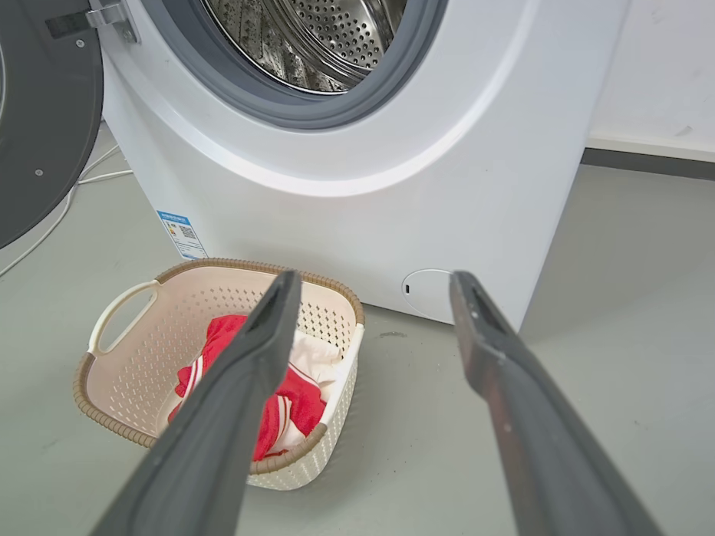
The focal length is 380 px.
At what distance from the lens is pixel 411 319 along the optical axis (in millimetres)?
623

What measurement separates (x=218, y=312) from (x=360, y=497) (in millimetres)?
325

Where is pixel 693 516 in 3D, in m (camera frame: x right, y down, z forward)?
(0.372, 0.277, 0.394)

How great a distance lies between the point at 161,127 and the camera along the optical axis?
0.502m

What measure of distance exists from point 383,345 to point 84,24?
549 mm

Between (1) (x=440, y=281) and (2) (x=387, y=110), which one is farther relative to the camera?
(1) (x=440, y=281)

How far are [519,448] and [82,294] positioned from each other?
2.883ft

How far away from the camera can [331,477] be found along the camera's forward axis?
0.467 metres

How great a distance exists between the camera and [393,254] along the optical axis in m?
0.507

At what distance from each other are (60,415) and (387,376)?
48.2 cm

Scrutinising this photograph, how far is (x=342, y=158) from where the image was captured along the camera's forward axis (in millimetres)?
449

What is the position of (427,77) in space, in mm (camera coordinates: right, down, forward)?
(66, -181, 353)

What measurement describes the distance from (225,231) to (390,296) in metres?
0.283

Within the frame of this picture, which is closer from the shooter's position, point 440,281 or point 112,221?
point 440,281

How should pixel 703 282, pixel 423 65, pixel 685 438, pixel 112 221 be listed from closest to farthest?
pixel 423 65 → pixel 685 438 → pixel 703 282 → pixel 112 221

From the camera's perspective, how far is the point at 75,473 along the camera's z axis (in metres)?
0.495

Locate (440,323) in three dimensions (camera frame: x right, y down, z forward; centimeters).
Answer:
(13.4, 8.9, 61.0)

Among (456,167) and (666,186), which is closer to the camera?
(456,167)

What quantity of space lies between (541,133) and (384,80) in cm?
15.7

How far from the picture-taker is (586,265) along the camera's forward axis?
0.670 meters

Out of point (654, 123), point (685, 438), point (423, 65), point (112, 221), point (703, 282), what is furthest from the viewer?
point (112, 221)

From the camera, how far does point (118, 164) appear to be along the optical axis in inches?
44.17

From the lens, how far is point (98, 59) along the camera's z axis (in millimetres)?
426
